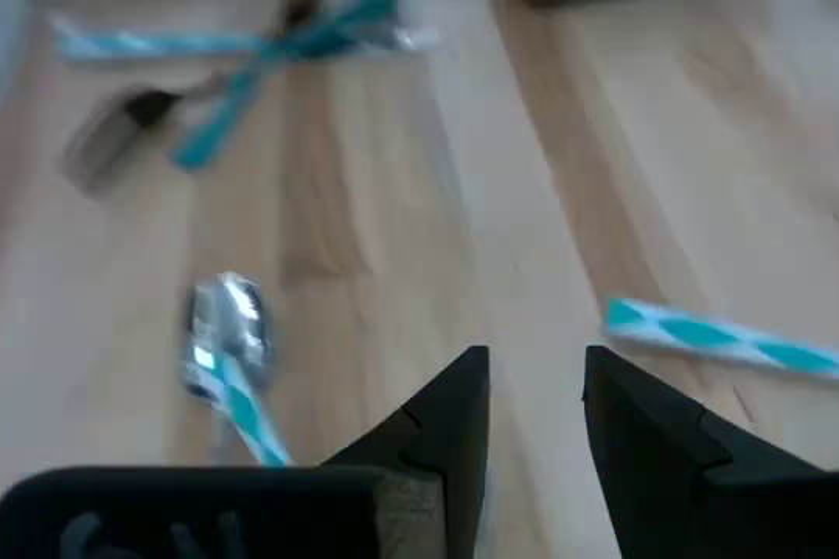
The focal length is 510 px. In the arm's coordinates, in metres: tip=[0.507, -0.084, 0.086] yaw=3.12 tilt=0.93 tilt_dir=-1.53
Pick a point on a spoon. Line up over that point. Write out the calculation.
Spoon: at (229, 336)
Going straight down, the gripper lands at: (540, 456)
Gap right in the picture: about -0.117 m
Gap up in the picture: about 0.041 m
Picture right, in the arm's axes = (cos(yaw), sin(yaw)) = (cos(3.12), sin(3.12)) = (-1.000, 0.022)
Picture up, in the arm's axes = (-sin(yaw), cos(yaw)) = (-0.022, -1.000)
Move = gap right * picture right + gap up * picture up = -0.117 * (-1.000, 0.022) + 0.041 * (-0.022, -1.000) = (0.116, -0.044) m
New position = tip + move = (0.507, -0.084) + (0.116, -0.044) = (0.623, -0.128) m
Length of the move = sqrt(0.116^2 + (-0.044)^2) = 0.124 m
Lined up already (within 0.02 m)? 0.124 >= 0.02, so no
